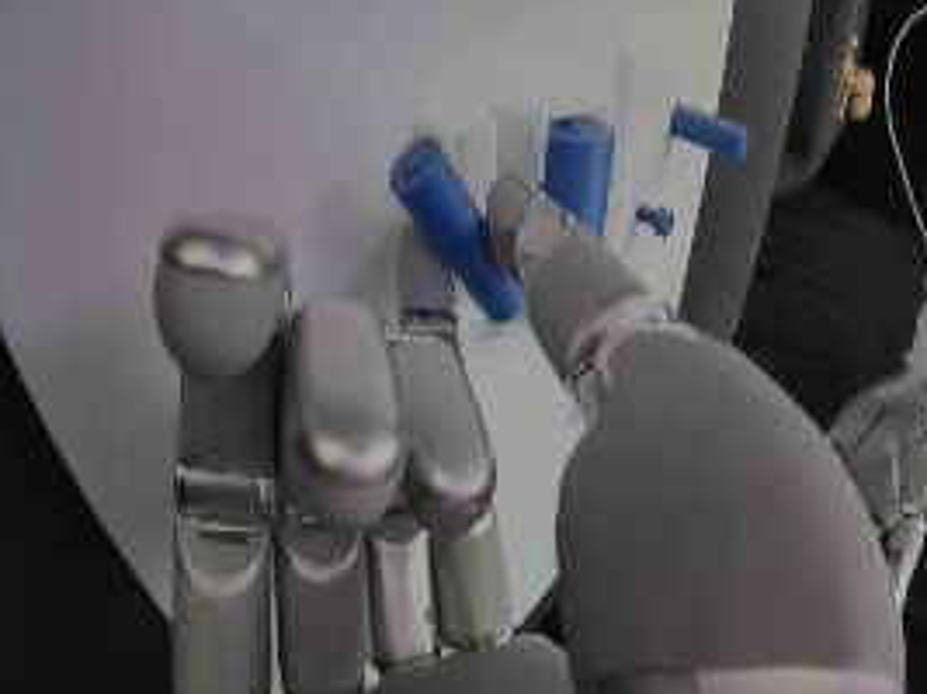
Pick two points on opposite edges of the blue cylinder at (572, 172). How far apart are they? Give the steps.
True size ~ 2.3 cm
Endpoints: (547, 170), (613, 176)
Size in pixels = sqrt((613 - 547)**2 + (176 - 170)**2) = 66 px
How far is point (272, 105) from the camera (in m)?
0.099
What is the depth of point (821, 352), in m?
1.270
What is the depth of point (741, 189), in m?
0.471
